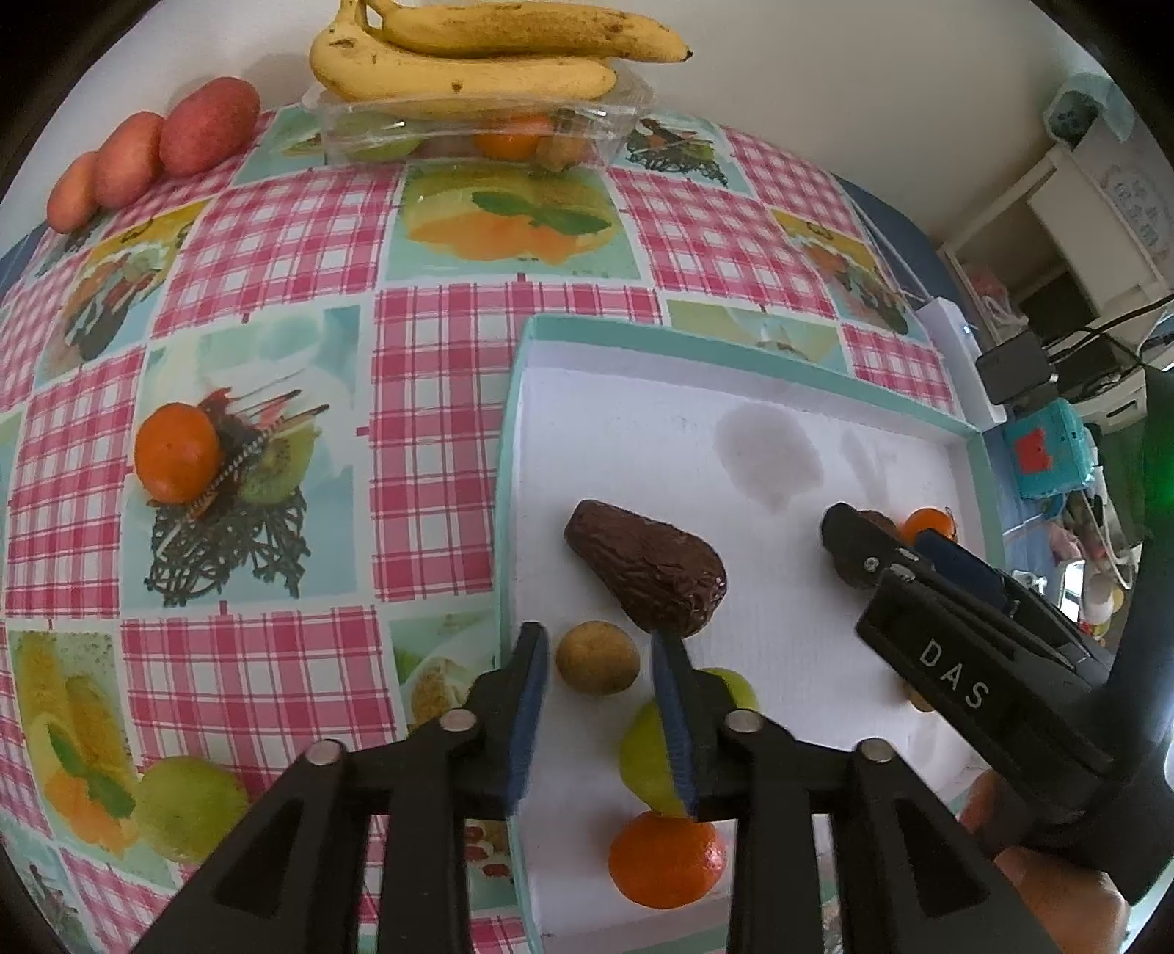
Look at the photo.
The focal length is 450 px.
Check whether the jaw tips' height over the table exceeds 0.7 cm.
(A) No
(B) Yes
B
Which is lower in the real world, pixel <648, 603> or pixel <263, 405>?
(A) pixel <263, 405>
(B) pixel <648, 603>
A
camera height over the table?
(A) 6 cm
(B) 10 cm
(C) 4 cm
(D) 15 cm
D
